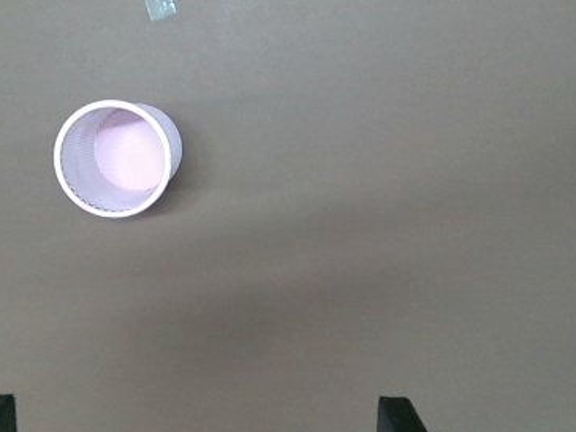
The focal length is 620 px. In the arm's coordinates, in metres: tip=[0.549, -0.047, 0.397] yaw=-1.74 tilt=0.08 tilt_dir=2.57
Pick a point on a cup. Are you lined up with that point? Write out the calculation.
Cup: at (117, 149)
Going straight down, the gripper lands at: (239, 177)
Gap right in the image ≈ -0.109 m
Gap up in the image ≈ 0.029 m
Image right, in the arm's axes = (cos(yaw), sin(yaw)) = (cos(-1.74), sin(-1.74)) = (-0.168, -0.986)
Image up, in the arm's axes = (-sin(yaw), cos(yaw)) = (0.986, -0.168)
Move = gap right × image right + gap up × image up = -0.109 × (-0.168, -0.986) + 0.029 × (0.986, -0.168) = (0.047, 0.103) m
Goal = tip + move = (0.549, -0.047) + (0.047, 0.103) = (0.596, 0.056) m
Length of the move = √(0.047² + 0.103²) = 0.113 m
Lined up (within 0.02 m)? 0.113 ≥ 0.02, so no
